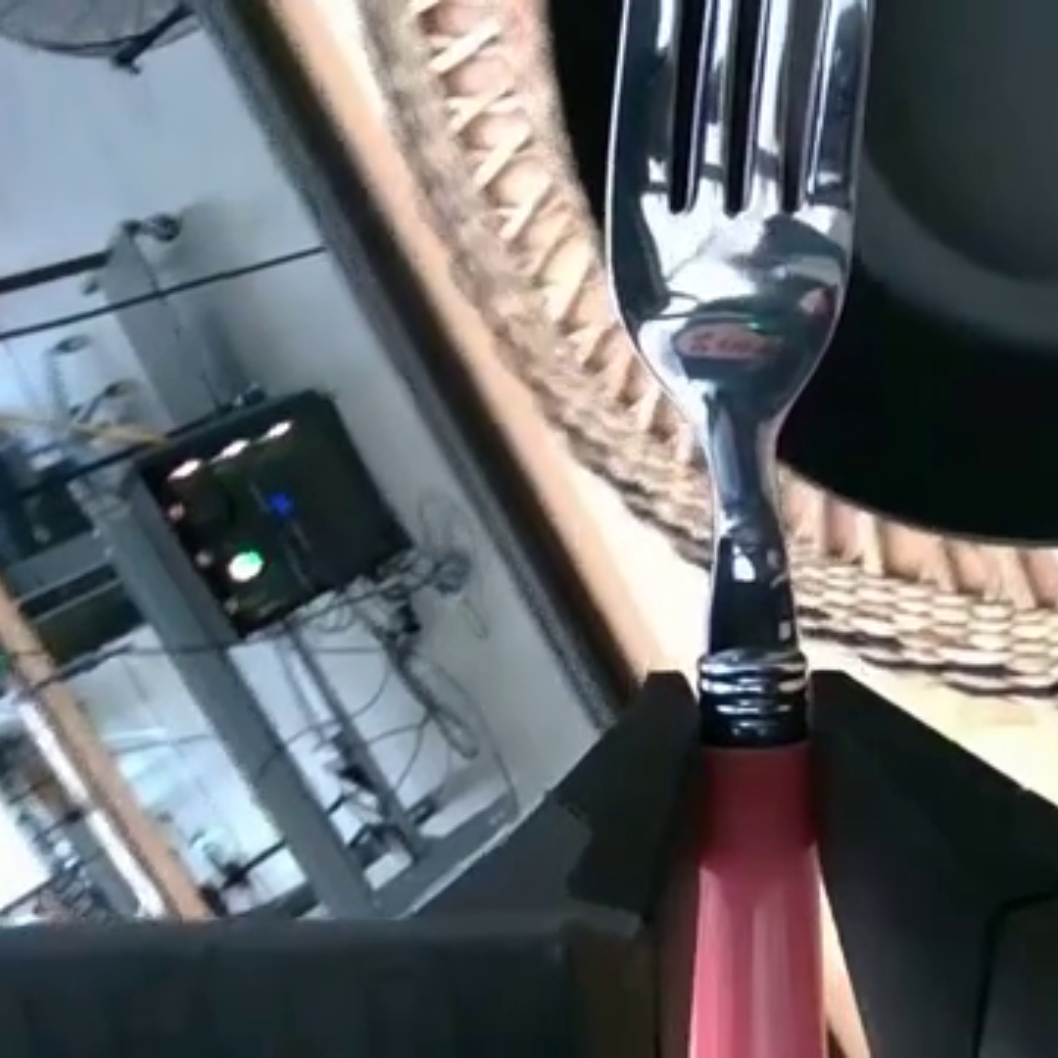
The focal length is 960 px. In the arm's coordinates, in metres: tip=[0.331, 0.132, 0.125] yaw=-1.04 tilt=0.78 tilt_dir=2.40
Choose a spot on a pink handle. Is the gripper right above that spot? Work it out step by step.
Pink handle: at (756, 897)
Going straight down, the gripper lands at: (1050, 467)
Gap right in the picture: about 0.015 m (measured parallel to the ground, though from here the point appears left of the landing spot)
Gap up in the picture: about -0.004 m
Picture right, in the arm's axes = (cos(yaw), sin(yaw)) = (cos(-1.04), sin(-1.04)) = (0.506, -0.862)
Picture up, in the arm's axes = (-sin(yaw), cos(yaw)) = (0.862, 0.506)
Move = gap right * picture right + gap up * picture up = 0.015 * (0.506, -0.862) + (-0.004) * (0.862, 0.506) = (0.004, -0.015) m
New position = tip + move = (0.331, 0.132) + (0.004, -0.015) = (0.335, 0.117) m
Distance to move = sqrt(0.004^2 + (-0.015)^2) = 0.016 m
Lined up (within 0.02 m)? 0.016 < 0.02, so yes
